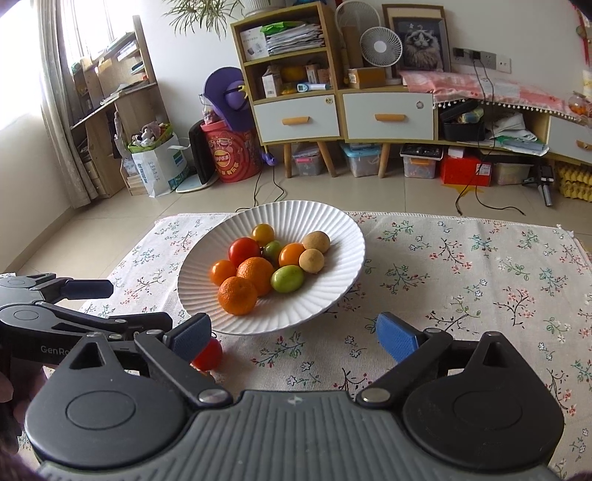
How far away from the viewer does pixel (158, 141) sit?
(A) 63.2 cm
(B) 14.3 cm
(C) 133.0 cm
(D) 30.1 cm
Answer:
C
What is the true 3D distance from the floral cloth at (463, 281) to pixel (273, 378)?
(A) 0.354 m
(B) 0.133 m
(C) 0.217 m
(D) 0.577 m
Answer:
C
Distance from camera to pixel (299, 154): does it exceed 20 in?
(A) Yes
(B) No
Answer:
A
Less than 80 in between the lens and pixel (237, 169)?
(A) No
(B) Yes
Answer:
B
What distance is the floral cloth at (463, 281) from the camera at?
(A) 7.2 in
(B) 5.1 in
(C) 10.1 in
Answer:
C
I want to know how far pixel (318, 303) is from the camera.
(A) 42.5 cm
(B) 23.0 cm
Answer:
B
